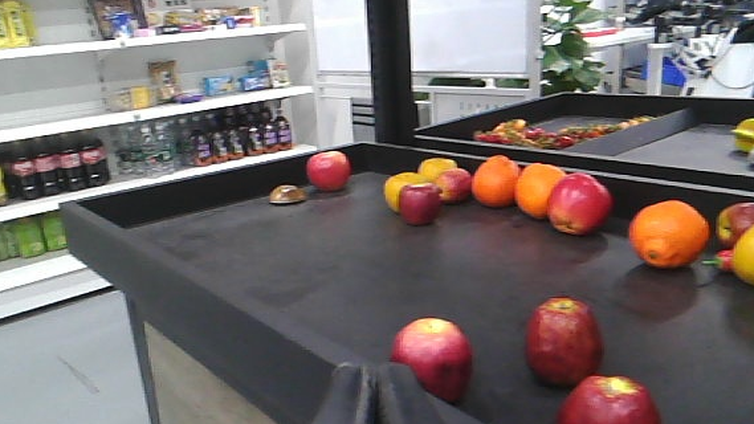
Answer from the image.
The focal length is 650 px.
**What does the orange at (668, 233) measure across (m)? Roughly is fine.**
0.09

**What does the round red apple at (579, 200) measure across (m)? Roughly is fine.**
0.09

**how far the orange at (668, 233) from the round red apple at (579, 200)
(in m) Roughly is fine.**
0.18

**What's farther from the viewpoint: the round red apple at (579, 200) or the orange at (668, 233)?**
round red apple

